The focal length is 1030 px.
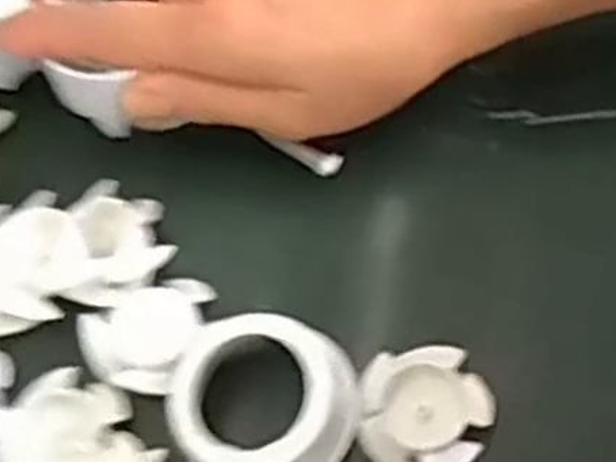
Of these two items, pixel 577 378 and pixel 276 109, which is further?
pixel 577 378

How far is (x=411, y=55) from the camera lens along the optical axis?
33.1 cm

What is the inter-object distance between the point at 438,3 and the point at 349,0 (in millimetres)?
29

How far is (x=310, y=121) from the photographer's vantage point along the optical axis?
34.5cm

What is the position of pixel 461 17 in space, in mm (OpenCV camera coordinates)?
(50, -69, 327)

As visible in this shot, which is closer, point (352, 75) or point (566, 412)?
point (352, 75)

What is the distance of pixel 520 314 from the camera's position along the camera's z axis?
1.467 ft

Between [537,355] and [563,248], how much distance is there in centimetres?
4.9

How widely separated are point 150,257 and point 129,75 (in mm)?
60

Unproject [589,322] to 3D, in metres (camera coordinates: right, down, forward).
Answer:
(0.125, 0.041, 0.447)

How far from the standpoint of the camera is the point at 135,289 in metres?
0.345

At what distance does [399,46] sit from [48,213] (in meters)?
0.126

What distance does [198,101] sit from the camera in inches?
13.57

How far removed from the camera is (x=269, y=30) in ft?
1.074

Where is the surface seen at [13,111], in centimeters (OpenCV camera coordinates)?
(-10.8, -4.5, 39.7)

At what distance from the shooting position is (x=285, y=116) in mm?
345

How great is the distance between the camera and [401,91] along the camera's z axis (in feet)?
1.108

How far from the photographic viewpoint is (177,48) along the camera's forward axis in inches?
13.16

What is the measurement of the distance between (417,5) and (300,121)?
0.179ft

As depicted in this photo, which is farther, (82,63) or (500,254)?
(500,254)
